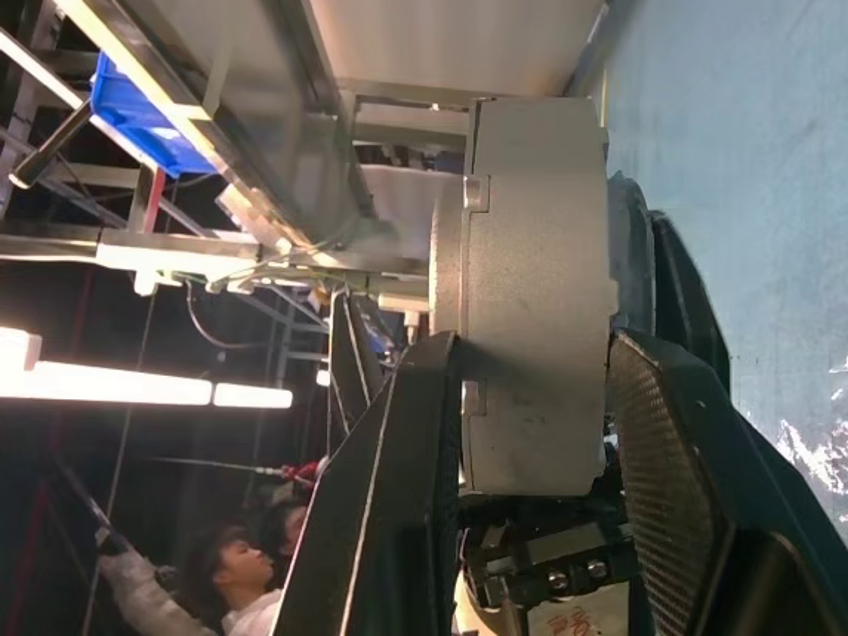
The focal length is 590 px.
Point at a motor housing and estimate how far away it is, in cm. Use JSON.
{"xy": [542, 298], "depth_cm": 10.0}
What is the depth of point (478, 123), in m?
0.116
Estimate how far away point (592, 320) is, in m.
0.098
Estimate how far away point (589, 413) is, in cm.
9.9
